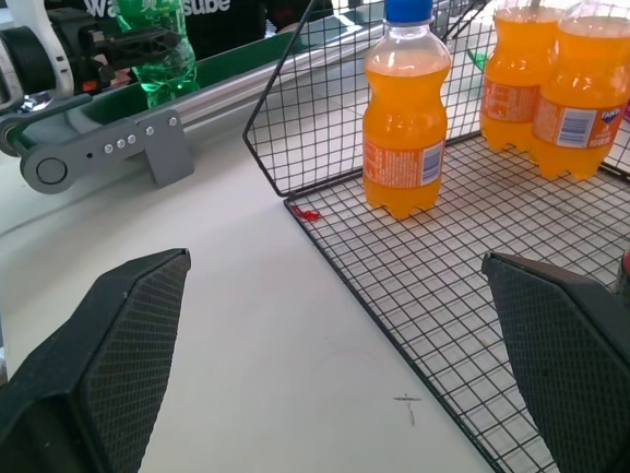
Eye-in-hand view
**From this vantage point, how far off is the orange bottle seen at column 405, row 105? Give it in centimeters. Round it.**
29

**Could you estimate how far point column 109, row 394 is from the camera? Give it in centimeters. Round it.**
6

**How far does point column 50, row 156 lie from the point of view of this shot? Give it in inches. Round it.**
13

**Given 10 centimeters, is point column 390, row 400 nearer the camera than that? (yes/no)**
no

